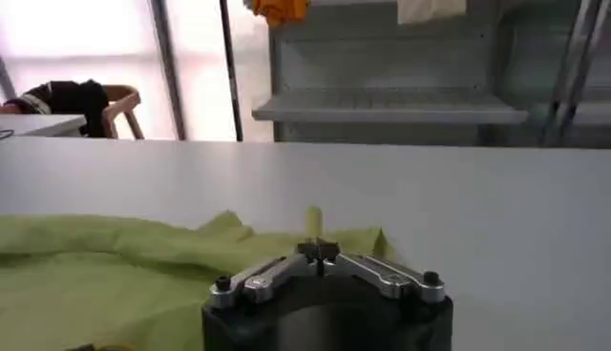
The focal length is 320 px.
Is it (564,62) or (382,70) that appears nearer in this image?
(564,62)

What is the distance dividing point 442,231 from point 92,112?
75.49 inches

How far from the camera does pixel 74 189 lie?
439 millimetres

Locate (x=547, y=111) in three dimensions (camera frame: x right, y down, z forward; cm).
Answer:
(68.9, -20.4, 90.5)

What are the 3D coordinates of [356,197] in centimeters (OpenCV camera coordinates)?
(5.8, 2.0, 38.5)

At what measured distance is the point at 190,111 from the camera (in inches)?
73.34

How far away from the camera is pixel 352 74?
1375mm

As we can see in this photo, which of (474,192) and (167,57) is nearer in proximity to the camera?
(474,192)

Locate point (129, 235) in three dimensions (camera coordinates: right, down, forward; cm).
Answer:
(-17.5, 5.2, 30.6)

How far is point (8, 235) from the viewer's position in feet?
1.016

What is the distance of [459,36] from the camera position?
4.066 ft

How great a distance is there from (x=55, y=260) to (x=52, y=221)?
4.7 centimetres

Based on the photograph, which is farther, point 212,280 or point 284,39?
point 284,39

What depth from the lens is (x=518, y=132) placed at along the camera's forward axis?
3.552 ft

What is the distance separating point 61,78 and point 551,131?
2551mm

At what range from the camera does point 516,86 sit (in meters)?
1.198

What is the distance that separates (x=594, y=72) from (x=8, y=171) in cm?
173.5

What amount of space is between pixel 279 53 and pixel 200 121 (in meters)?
0.729

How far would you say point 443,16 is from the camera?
3.008 ft

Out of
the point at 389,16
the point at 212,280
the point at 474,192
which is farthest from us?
the point at 389,16

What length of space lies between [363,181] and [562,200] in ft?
0.754

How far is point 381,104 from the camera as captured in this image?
112.7 cm

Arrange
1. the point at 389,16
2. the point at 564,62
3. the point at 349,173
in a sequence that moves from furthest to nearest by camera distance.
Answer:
the point at 389,16 → the point at 564,62 → the point at 349,173
